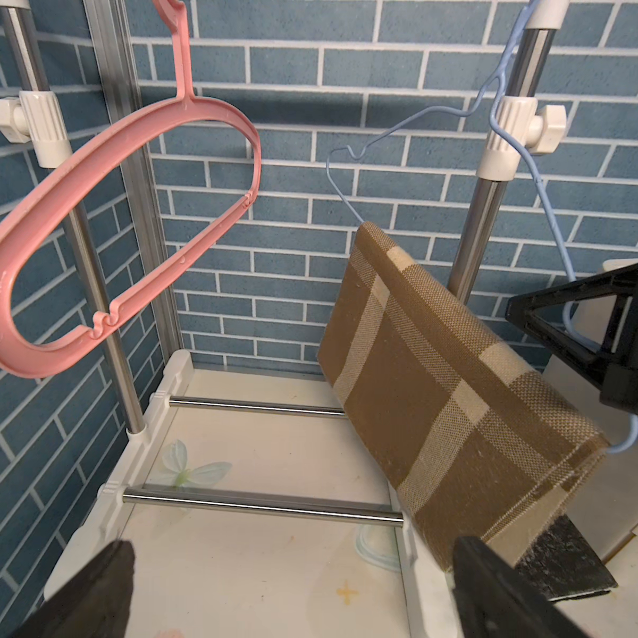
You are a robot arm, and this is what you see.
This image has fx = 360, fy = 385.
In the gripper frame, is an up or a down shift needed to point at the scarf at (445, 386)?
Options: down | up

down

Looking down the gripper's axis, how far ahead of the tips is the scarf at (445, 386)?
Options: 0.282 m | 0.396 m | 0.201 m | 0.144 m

0.201 m

